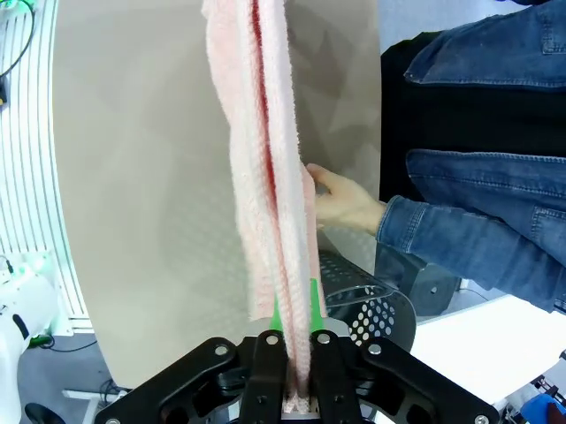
Say the depth of the surface at (87, 162). Use inches. Leave out the unit.
19
The surface at (450, 23) nearer to the lens than the surface at (308, 133)?
No.
How far is the surface at (114, 193) from the surface at (450, 23)? Use inches. Leave out the unit.
73
How far off is the surface at (116, 22) from whoever took this picture? Use inches. Leave out the unit.
17
How far does the camera sit from the surface at (114, 193)? Use inches. Leave out the unit.
20
